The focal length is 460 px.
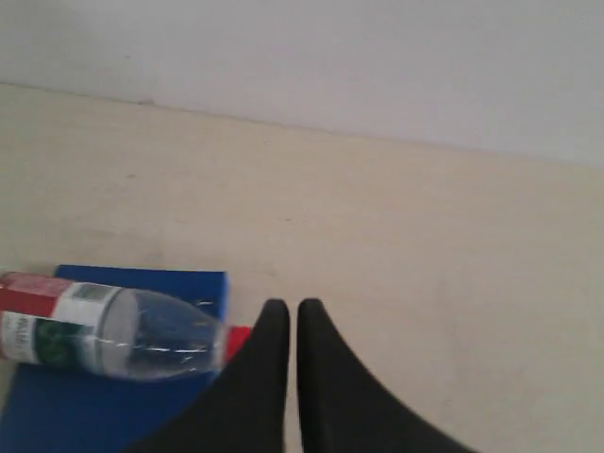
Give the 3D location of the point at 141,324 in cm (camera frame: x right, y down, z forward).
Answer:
(-11.0, 8.0, 32.3)

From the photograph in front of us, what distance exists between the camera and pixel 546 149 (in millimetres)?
584

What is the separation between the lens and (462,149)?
1.965ft

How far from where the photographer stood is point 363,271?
1.508 feet

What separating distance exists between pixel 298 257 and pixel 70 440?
237 mm

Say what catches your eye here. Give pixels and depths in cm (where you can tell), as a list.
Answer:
- red cap (239,340)
- binder (85,415): 33.5 cm
- bottle (103,329): 31.5 cm

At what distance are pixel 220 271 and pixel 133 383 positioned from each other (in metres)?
0.126

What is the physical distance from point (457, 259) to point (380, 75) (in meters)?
0.216

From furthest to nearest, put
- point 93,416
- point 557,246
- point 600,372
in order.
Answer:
point 557,246 > point 600,372 > point 93,416

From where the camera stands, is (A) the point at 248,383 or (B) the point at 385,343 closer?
(A) the point at 248,383

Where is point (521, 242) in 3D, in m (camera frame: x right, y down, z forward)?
(0.238, 0.036, 0.506)

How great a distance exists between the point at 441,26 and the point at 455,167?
17.9 centimetres

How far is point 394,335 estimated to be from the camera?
1.364 ft

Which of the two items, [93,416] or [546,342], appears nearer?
[93,416]

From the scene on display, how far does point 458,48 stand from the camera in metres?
0.485

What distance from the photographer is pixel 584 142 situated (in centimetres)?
57.0

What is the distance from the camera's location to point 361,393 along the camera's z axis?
0.248 feet

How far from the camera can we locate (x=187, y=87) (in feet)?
1.844
